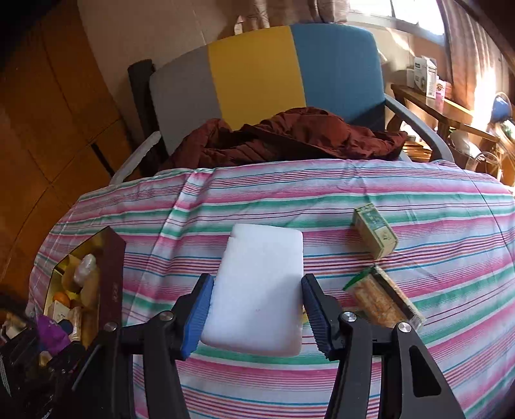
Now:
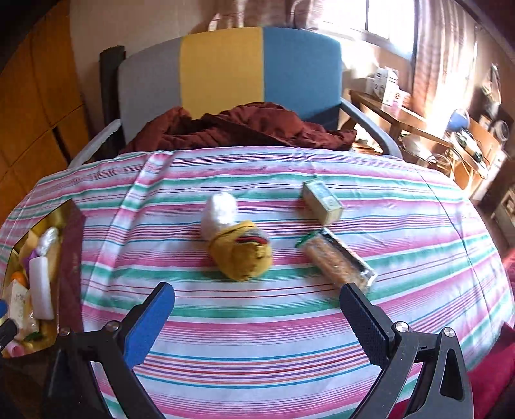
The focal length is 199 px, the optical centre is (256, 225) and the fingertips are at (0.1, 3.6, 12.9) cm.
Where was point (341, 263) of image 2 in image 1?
[389, 310]
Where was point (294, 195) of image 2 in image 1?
[344, 222]
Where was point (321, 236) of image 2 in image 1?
[371, 277]
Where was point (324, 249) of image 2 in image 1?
[374, 293]
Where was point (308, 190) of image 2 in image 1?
[360, 218]
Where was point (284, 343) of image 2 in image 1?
[317, 391]
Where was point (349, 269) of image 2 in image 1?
[398, 317]
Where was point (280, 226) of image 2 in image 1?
[329, 262]
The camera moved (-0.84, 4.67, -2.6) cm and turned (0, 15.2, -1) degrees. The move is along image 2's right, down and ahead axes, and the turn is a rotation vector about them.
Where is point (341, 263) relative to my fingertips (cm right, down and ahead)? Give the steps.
Match in image 1: (389, 310)
Lens distortion: too large to triangulate
Depth ≈ 21.9 cm
Right of the camera ≈ 10.2 cm
Down from the camera ≈ 4.5 cm
From the fingertips = (right, down, depth) − fingertips = (10.2, 4.5, 21.9) − (0.1, 3.6, 12.9) = (10.1, 0.9, 9.0) cm
If I closed now, would that point be between the fingertips? no
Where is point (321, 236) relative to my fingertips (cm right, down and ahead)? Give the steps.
Match in image 1: (371, 277)
Lens distortion: too large to triangulate
Depth ≈ 24.4 cm
Right of the camera ≈ 8.3 cm
Down from the camera ≈ 1.3 cm
From the fingertips = (right, down, depth) − fingertips = (8.3, 1.3, 24.4) − (0.1, 3.6, 12.9) = (8.2, -2.3, 11.5) cm
If I closed now, would that point be between the fingertips? no
